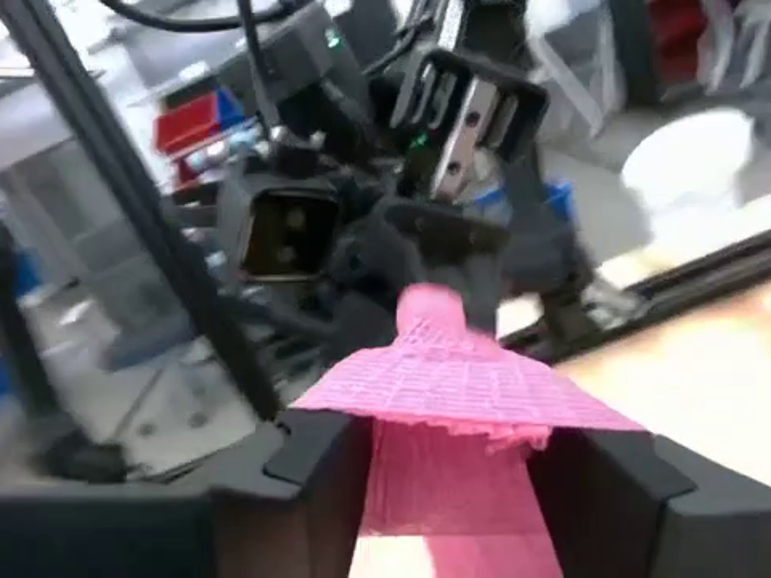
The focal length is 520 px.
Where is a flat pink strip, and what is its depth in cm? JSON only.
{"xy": [445, 394], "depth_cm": 8.8}
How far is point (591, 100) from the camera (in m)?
4.32
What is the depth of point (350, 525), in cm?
8.6
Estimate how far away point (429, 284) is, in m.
0.19
